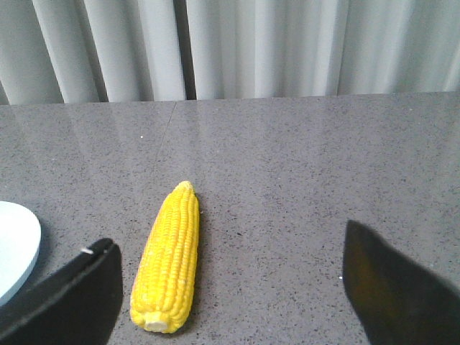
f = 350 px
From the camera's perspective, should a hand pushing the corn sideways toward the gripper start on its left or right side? Left.
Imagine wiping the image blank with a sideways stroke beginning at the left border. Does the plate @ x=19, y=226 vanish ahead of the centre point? Yes.
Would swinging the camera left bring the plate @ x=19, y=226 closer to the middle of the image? Yes.
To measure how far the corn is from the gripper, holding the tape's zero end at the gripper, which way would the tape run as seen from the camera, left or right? Left.
